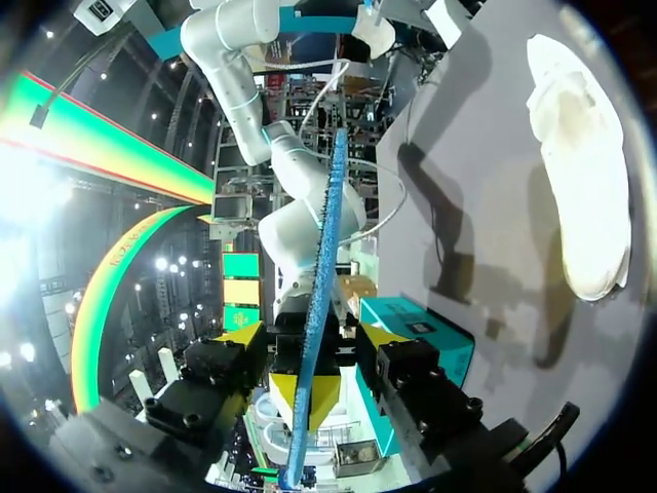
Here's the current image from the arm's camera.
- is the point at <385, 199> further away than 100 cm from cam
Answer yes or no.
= no
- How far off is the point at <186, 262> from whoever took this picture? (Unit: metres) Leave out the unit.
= 5.765
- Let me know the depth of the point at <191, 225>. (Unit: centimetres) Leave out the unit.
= 587.2
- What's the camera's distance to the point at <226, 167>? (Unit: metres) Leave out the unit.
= 2.140
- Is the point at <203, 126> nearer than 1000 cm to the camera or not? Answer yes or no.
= yes
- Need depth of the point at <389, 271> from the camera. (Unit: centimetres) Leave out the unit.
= 78.0
